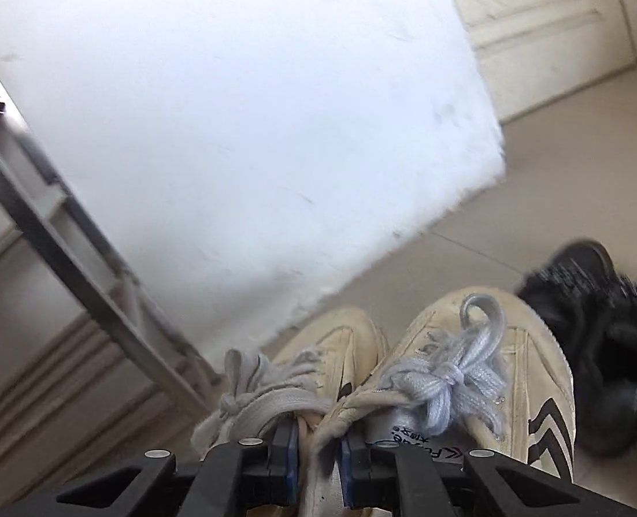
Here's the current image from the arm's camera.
> I'd like the distance from the camera to the black shoes at (615, 340).
10.8 inches
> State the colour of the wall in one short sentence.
The wall is white.
> Tell me the distance between pixel (52, 56) and the black shoes at (615, 340).
24.1 inches
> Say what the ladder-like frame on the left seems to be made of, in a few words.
Metal, by the look of it
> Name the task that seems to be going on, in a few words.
Picking up a pair of shoes
> What's the distance from my viewpoint to pixel (557, 34)?
34.7 inches
